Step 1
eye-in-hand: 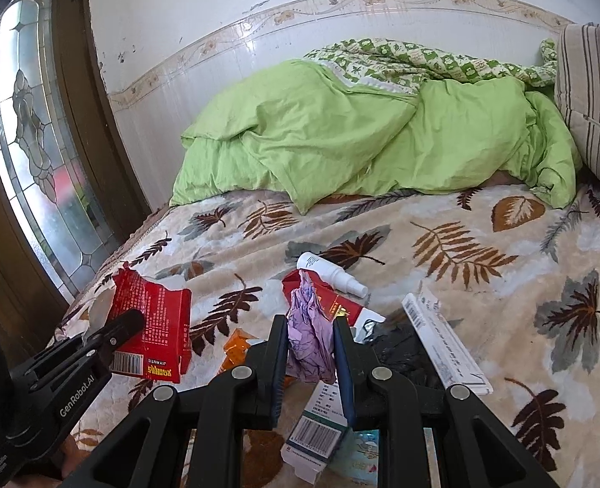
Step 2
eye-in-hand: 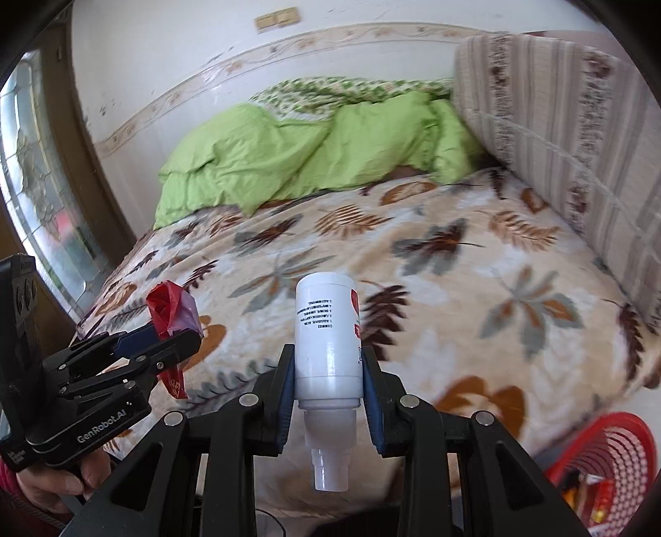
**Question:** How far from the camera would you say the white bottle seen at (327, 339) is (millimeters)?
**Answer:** 102

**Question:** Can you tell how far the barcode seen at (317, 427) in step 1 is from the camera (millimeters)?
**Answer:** 144

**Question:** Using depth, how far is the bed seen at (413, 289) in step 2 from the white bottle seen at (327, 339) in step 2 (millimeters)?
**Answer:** 239

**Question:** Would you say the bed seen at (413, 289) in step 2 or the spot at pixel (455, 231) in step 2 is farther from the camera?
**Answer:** spot at pixel (455, 231) in step 2

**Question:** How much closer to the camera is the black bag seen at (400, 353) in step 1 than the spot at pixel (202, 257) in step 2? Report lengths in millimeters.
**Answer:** 333

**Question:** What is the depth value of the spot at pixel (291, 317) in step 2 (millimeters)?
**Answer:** 326

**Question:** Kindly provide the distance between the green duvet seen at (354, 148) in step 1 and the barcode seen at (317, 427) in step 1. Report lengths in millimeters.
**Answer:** 463

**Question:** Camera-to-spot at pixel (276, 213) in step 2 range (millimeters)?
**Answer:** 621

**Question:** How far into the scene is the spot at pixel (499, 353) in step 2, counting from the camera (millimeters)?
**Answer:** 210

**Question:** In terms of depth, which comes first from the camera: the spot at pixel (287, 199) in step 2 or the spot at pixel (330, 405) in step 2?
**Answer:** spot at pixel (330, 405) in step 2

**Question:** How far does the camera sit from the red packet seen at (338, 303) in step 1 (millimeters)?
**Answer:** 241

